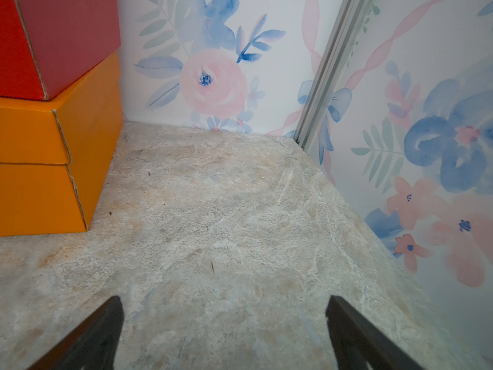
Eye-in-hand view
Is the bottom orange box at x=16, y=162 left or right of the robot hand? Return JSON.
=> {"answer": "left"}
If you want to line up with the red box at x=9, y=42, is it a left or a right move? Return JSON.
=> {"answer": "left"}
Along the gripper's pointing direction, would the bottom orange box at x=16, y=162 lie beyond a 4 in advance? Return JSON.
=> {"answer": false}
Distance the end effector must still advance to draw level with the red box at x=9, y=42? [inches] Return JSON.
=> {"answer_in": 3.3}
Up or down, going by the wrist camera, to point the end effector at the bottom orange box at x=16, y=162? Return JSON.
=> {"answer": "up"}
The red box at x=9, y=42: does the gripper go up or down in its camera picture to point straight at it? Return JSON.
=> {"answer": "up"}
